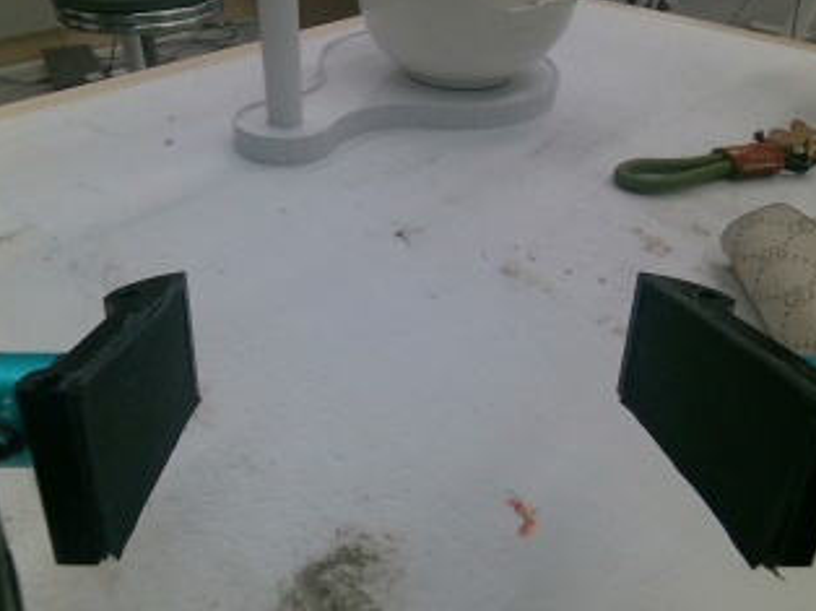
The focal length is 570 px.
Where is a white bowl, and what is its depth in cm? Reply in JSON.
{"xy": [463, 35], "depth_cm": 31.7}
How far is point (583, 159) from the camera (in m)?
0.322
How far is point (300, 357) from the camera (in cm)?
20.0
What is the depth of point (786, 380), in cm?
6.9
